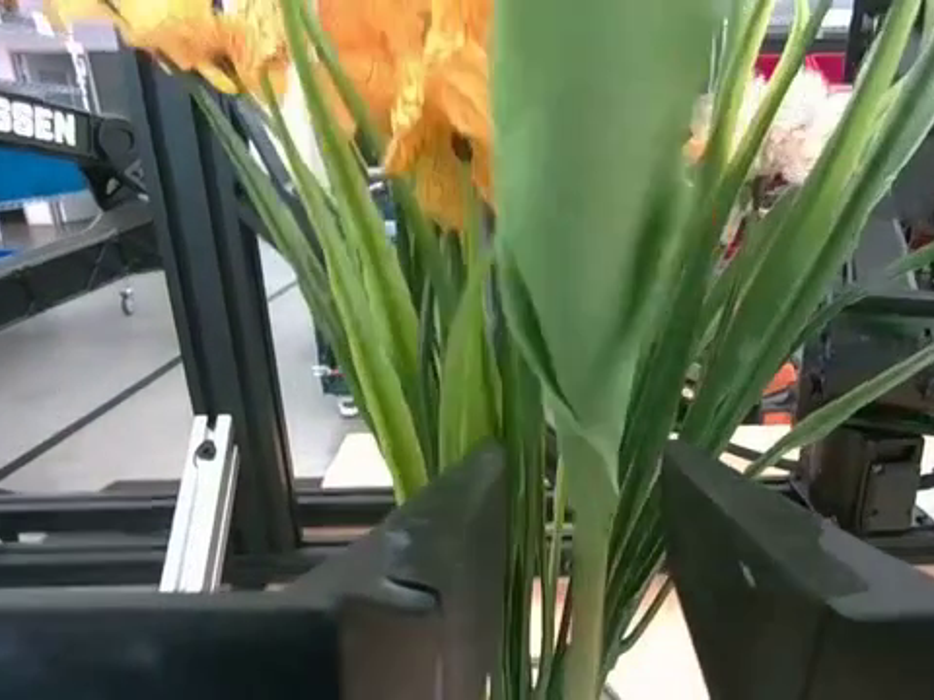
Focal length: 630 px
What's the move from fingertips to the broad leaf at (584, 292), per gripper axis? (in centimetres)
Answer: Left by 0.3 cm, up by 3.2 cm, back by 0.8 cm
